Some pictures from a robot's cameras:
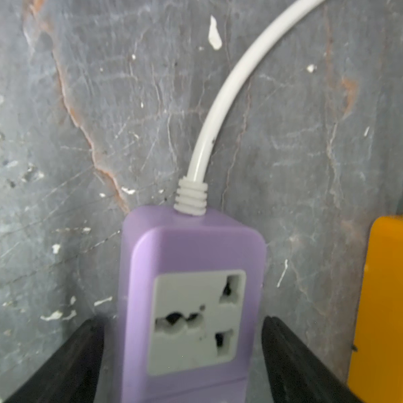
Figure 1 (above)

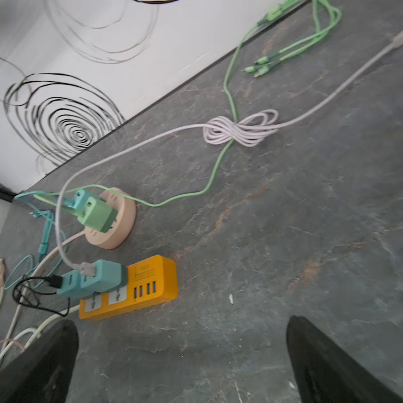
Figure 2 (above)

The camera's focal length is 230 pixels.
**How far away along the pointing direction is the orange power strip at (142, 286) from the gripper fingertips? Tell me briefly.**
The orange power strip at (142, 286): 149 millimeters.

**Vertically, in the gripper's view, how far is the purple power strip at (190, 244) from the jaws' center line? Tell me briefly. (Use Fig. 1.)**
Approximately 44 millimeters up.

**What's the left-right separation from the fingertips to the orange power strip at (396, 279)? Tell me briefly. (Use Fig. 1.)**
Estimate: 127 millimeters right.

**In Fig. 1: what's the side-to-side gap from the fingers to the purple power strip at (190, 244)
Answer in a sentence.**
That's 4 millimeters right.

